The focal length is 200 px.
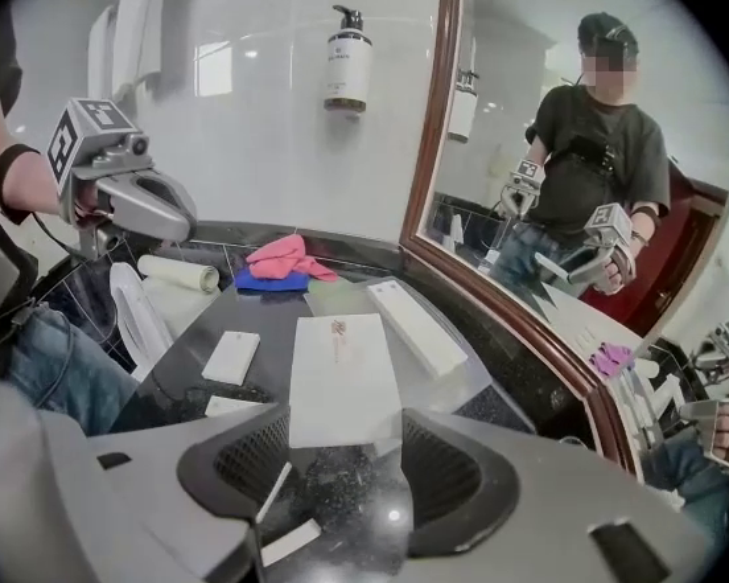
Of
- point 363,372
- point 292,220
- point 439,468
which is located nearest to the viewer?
point 439,468

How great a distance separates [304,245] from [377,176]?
21.2 centimetres

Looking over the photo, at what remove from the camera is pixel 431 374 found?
0.772 feet

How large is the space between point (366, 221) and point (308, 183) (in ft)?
0.45

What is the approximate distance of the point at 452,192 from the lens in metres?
0.28

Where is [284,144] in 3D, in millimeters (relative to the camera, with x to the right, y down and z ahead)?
(-145, -282, 316)

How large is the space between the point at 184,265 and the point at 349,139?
614mm

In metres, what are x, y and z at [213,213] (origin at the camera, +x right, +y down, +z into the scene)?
(-0.395, -0.214, 0.429)

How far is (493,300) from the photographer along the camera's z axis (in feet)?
0.85

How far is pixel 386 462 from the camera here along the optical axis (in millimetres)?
182

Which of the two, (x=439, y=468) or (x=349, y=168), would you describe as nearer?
(x=439, y=468)

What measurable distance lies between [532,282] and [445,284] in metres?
0.14

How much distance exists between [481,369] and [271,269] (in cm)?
41.2

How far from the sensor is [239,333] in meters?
0.28

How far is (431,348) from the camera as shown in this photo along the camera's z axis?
0.26 meters

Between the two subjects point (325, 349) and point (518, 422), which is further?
point (518, 422)

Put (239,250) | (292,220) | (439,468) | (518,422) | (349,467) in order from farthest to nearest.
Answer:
(239,250), (292,220), (518,422), (349,467), (439,468)

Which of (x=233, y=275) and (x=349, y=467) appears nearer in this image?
(x=349, y=467)

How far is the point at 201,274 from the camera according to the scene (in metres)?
0.48

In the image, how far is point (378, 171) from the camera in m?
0.33

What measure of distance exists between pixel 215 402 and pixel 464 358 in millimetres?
327

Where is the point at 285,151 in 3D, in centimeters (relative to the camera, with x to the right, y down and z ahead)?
(-14.5, -27.1, 32.4)

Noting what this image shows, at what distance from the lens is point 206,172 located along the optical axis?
0.36m
